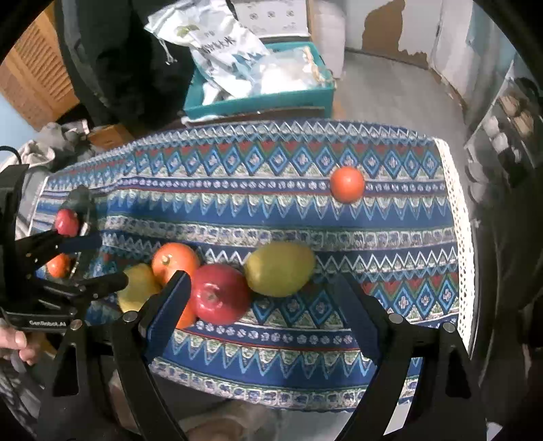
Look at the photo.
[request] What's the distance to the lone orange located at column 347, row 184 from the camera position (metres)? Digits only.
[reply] 0.243
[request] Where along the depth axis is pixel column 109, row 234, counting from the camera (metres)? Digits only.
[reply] 0.294
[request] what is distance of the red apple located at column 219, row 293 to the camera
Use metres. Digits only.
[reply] 0.200
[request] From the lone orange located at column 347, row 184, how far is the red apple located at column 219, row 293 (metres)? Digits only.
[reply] 0.195
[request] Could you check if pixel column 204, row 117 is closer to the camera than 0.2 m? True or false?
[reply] false
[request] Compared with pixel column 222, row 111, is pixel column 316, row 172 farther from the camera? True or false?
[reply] false
